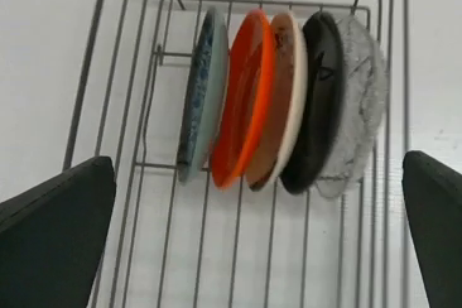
Query: Compute the distance along the gripper's forward axis from the finger tips to the orange plate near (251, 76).
Result: Around 171 millimeters
Query: What direction, left or right, puts the gripper in line with the rack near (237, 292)?
Result: Left
Query: How far left/right must the TCP travel to sit in line with the orange plate?
Result: Left: 11 millimeters
